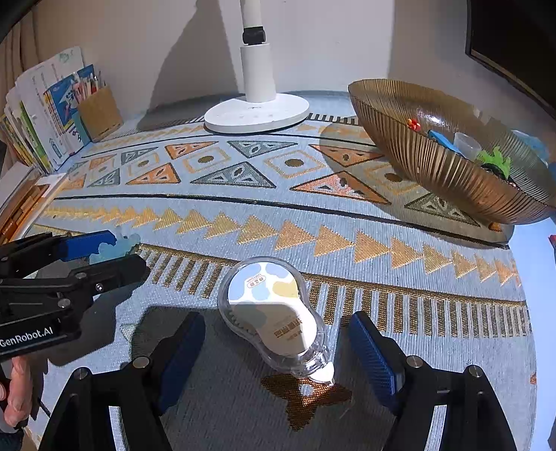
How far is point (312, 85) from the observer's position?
1.174ft

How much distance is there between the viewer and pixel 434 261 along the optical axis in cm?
13.7

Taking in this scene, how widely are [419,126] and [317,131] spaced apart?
0.419ft

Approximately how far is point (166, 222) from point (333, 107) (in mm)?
314

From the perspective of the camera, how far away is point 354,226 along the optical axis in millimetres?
163

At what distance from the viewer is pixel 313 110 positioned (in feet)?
1.090

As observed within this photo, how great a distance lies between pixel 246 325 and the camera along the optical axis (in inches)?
4.13

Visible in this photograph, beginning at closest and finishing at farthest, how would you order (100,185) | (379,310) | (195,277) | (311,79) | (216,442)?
(216,442), (379,310), (195,277), (100,185), (311,79)

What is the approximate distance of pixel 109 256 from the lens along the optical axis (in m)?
0.136

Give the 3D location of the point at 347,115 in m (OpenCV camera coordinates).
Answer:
(0.106, -0.172, 0.318)

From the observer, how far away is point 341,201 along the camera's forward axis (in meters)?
0.182

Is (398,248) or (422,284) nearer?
(422,284)

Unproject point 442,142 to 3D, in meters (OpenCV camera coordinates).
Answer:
(0.196, -0.107, 0.215)

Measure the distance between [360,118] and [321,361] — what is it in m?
0.196

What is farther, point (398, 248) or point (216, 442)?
point (398, 248)

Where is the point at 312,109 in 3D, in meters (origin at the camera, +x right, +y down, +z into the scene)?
(0.055, -0.188, 0.336)

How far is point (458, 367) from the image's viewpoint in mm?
85

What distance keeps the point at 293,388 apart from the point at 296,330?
0.103 feet

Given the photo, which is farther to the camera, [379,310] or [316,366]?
[379,310]

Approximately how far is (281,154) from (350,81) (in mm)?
236

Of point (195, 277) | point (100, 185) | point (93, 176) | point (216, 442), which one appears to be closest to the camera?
point (216, 442)

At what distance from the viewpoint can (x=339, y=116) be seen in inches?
12.38

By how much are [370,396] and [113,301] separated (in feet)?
0.574
